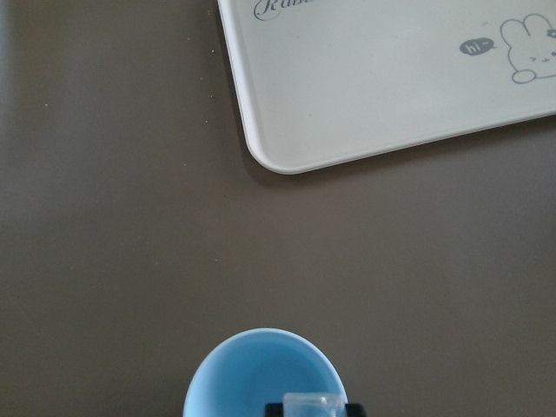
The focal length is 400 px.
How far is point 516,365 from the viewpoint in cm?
25.4

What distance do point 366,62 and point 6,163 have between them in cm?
31.7

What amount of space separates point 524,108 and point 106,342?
358 mm

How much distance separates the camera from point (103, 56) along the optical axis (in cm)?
36.9

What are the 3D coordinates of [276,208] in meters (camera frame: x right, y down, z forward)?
(-0.002, 0.001, 0.304)

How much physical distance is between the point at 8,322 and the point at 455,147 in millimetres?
359

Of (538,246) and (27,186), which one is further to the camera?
(27,186)

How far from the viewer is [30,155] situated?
34.1 centimetres

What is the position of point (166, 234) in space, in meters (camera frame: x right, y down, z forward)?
(-0.086, 0.021, 0.306)

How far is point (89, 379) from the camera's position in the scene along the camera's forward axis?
27.6cm

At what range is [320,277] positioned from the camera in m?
0.28

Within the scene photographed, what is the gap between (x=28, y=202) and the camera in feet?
1.07

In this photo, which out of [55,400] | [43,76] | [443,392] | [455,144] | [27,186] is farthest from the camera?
[43,76]

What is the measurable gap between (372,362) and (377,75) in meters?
0.23

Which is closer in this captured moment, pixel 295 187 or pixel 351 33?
pixel 295 187

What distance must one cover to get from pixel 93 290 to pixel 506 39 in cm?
38.6

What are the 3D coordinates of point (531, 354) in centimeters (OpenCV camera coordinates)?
(16.1, 9.4, 25.5)

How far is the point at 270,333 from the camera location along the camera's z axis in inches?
7.66

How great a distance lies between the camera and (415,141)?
30.5cm

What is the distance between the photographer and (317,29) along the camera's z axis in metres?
0.36

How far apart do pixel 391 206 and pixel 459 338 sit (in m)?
0.10

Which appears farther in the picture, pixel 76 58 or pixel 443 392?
pixel 76 58

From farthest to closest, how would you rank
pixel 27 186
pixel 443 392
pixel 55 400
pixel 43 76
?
pixel 43 76 → pixel 27 186 → pixel 55 400 → pixel 443 392
